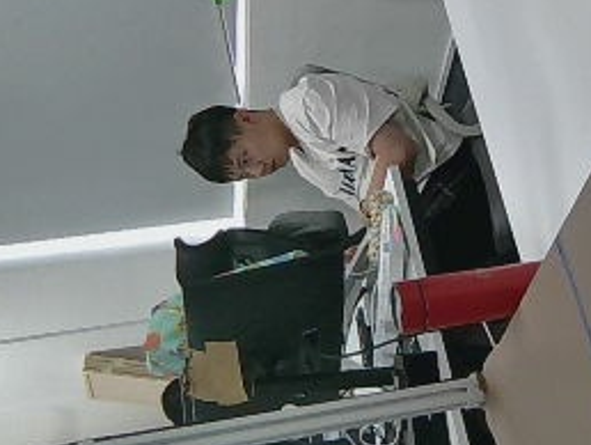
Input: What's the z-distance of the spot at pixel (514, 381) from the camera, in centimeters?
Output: 126.3 centimeters
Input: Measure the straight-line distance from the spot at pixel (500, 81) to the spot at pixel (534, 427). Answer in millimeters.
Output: 514 millimeters
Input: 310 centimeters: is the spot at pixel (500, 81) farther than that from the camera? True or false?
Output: False
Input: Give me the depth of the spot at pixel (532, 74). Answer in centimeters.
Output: 135.1 centimeters
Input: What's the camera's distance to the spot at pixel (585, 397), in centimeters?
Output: 104.4 centimeters
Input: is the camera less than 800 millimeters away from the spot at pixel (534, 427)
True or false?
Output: False
